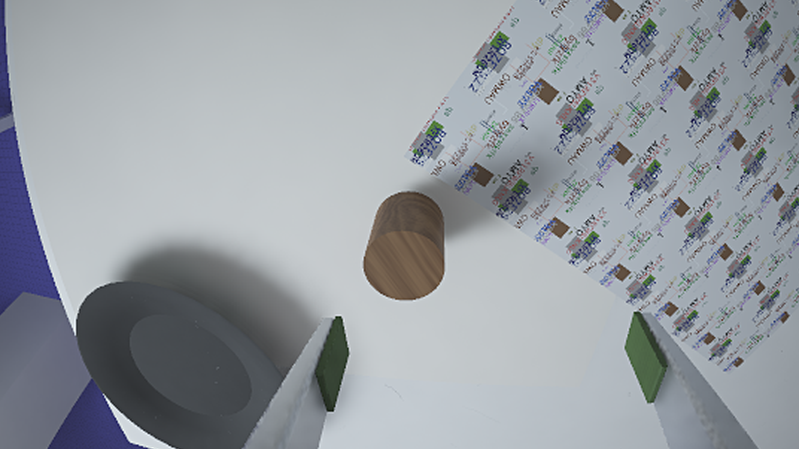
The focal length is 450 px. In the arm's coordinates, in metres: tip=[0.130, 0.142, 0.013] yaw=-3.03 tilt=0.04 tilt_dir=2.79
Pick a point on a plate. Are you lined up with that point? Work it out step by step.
Plate: at (175, 367)
Where the gripper would land: (472, 216)
Gap right in the image ≈ -0.214 m
Gap up in the image ≈ -0.109 m
Image right, in the arm's axes = (cos(yaw), sin(yaw)) = (cos(-3.03), sin(-3.03)) = (-0.994, -0.111)
Image up, in the arm's axes = (-sin(yaw), cos(yaw)) = (0.111, -0.994)
Move = gap right × image right + gap up × image up = -0.214 × (-0.994, -0.111) + (-0.109) × (0.111, -0.994) = (0.201, 0.132) m
New position = tip + move = (0.130, 0.142) + (0.201, 0.132) = (0.331, 0.274) m
Distance to move = √(0.201² + 0.132²) = 0.240 m
Lined up (within 0.02 m)? 0.240 ≥ 0.02, so no
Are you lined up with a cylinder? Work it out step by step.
Cylinder: at (406, 246)
Where the gripper would land: (472, 216)
Gap right in the image ≈ -0.031 m
Gap up in the image ≈ 0.007 m (measured in the arm's xy plane; from this camera angle, the point appears below the landing spot)
Image right, in the arm's axes = (cos(yaw), sin(yaw)) = (cos(-3.03), sin(-3.03)) = (-0.994, -0.111)
Image up, in the arm's axes = (-sin(yaw), cos(yaw)) = (0.111, -0.994)
Move = gap right × image right + gap up × image up = -0.031 × (-0.994, -0.111) + 0.007 × (0.111, -0.994) = (0.032, -0.004) m
New position = tip + move = (0.130, 0.142) + (0.032, -0.004) = (0.162, 0.138) m
Distance to move = √(0.032² + (-0.004)²) = 0.032 m
Lined up (within 0.02 m)? 0.032 ≥ 0.02, so no
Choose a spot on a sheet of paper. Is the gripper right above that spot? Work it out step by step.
Sheet of paper: at (670, 123)
Where the gripper would land: (472, 216)
Gap right in the image ≈ 0.100 m
Gap up in the image ≈ 0.051 m
Image right, in the arm's axes = (cos(yaw), sin(yaw)) = (cos(-3.03), sin(-3.03)) = (-0.994, -0.111)
Image up, in the arm's axes = (-sin(yaw), cos(yaw)) = (0.111, -0.994)
Move = gap right × image right + gap up × image up = 0.100 × (-0.994, -0.111) + 0.051 × (0.111, -0.994) = (-0.094, -0.062) m
New position = tip + move = (0.130, 0.142) + (-0.094, -0.062) = (0.036, 0.080) m
Distance to move = √((-0.094)² + (-0.062)²) = 0.113 m
Lined up (within 0.02 m)? 0.113 ≥ 0.02, so no
